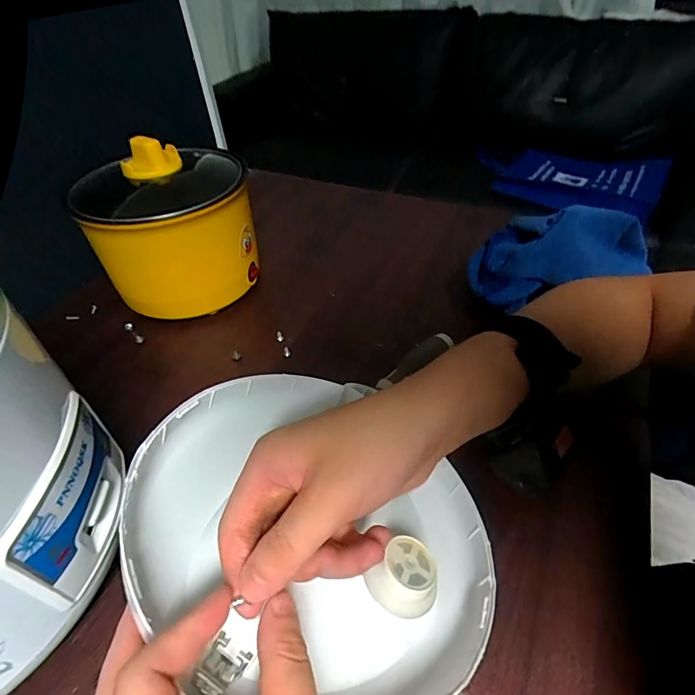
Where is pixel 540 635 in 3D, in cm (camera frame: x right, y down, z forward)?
(11.1, 16.6, 24.4)

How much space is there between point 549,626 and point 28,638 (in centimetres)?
27.8

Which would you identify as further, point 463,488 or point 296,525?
point 463,488

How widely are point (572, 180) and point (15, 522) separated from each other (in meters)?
1.696

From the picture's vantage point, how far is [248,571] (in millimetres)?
174

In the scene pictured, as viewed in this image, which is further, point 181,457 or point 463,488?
point 463,488

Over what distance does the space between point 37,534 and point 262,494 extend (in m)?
0.107

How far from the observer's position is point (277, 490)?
194 mm

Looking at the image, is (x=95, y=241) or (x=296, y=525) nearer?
(x=296, y=525)

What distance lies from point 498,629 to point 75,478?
251mm

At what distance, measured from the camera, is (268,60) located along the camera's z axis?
1.769 ft

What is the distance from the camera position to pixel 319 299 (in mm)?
491

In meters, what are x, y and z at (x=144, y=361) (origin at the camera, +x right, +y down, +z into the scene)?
(-0.210, 0.014, 0.437)

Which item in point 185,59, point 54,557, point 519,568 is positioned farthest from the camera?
point 185,59

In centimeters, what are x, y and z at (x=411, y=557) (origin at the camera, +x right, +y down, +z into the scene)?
(3.6, 11.8, 23.8)

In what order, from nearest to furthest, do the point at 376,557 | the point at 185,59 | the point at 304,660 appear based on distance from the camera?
the point at 304,660, the point at 376,557, the point at 185,59

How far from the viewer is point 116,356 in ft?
1.443

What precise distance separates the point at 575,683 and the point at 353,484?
18.0 centimetres

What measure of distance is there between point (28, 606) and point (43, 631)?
2.3 centimetres

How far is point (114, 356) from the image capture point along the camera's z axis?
17.33 inches

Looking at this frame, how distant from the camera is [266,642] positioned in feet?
0.532

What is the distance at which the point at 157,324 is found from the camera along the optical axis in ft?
1.495

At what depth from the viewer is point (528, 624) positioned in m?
0.248
